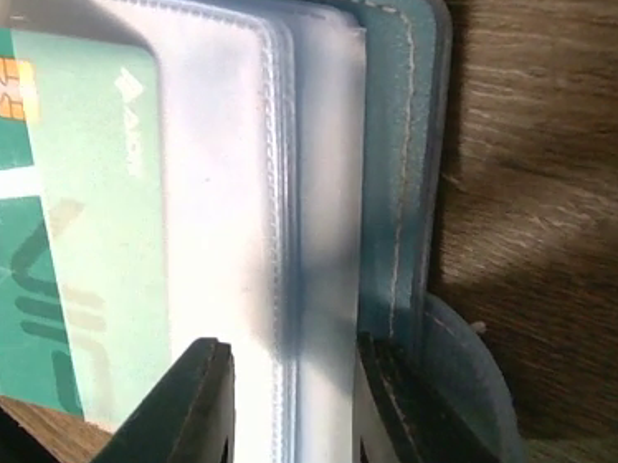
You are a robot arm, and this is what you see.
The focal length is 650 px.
Toward which side of the frame must the teal card seen at (48, 225) be moved to get to the card holder seen at (417, 128)? Say left or right.
Answer: right
Toward the card holder seen at (417, 128) in the image: is the teal card seen at (48, 225) moved up or down?
Answer: up
